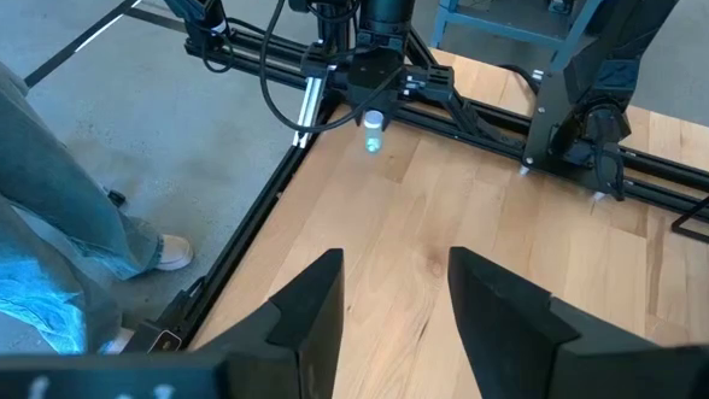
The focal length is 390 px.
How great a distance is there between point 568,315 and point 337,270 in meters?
0.05

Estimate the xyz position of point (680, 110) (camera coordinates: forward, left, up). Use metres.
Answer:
(1.822, -1.603, 0.439)

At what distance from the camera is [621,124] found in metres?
0.46

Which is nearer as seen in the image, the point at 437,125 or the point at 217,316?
the point at 217,316

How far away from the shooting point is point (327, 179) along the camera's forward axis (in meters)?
0.55

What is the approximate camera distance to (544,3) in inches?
80.51

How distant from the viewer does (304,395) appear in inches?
2.41

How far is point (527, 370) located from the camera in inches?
2.69

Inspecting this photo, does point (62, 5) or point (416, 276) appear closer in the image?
point (416, 276)

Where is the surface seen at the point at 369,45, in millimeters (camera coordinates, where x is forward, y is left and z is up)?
(427, -17, 172)

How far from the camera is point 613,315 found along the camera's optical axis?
0.45 meters

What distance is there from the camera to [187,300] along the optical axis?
43.7 centimetres

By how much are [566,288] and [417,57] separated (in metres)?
0.35

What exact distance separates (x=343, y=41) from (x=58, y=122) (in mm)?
1858

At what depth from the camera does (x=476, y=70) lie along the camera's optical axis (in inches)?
26.49

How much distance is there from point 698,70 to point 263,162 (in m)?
2.32

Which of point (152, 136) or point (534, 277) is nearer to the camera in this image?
point (534, 277)
